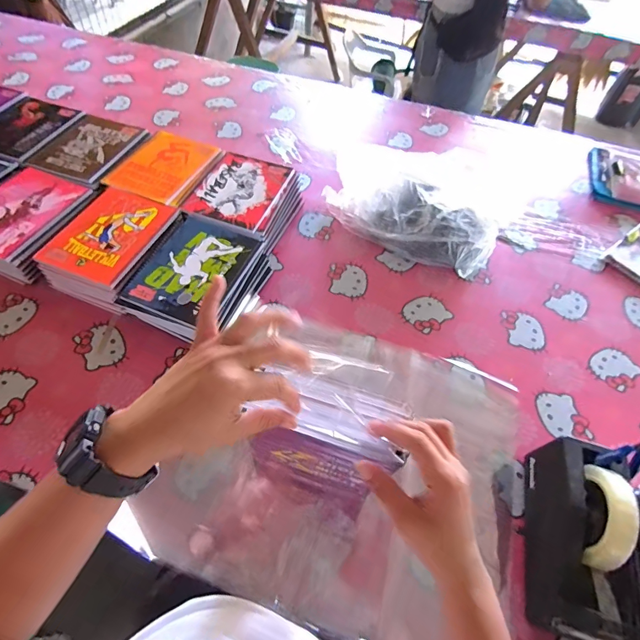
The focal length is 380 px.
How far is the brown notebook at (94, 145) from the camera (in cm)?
78.5
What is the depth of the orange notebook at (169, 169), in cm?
76.0
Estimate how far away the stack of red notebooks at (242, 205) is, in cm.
76.3
